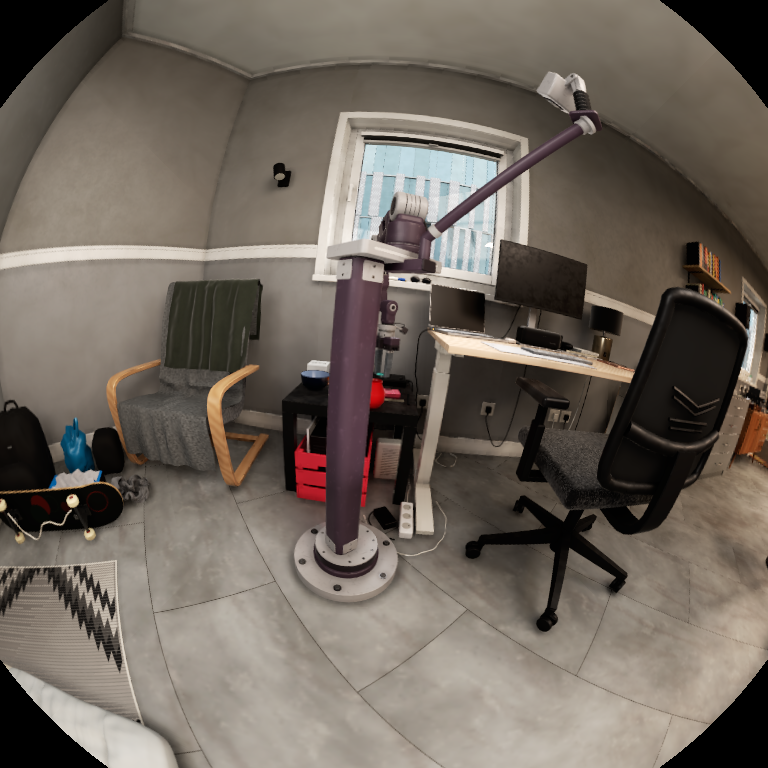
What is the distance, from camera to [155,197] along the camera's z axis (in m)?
1.049

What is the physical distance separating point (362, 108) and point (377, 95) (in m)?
0.156

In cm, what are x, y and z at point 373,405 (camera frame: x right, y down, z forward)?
(-4.1, 8.4, 111.4)

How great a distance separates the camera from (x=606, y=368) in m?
0.920

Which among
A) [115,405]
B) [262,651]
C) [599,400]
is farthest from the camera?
[599,400]

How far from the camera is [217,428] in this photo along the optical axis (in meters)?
0.979

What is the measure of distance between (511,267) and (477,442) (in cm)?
107.6

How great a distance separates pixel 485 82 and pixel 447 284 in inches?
63.42

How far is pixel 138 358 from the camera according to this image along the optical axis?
1.279 metres

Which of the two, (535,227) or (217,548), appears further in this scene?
(535,227)

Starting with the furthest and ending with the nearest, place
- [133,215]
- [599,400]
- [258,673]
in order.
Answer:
[599,400], [133,215], [258,673]

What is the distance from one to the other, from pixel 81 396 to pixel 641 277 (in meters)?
3.721

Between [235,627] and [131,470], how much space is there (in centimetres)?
106.0

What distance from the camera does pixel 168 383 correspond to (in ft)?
4.151

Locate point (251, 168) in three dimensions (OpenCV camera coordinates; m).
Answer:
(-0.863, -1.404, 1.340)

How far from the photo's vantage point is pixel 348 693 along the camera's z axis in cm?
39.8

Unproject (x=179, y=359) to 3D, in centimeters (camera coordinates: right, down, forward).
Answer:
(-112.3, -13.5, 128.1)

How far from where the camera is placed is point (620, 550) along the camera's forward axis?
0.834m

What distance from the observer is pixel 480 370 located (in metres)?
1.624

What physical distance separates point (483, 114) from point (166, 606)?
2.827 meters

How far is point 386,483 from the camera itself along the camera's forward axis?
4.525 feet

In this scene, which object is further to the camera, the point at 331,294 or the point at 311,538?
the point at 331,294

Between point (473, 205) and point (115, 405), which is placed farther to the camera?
point (115, 405)
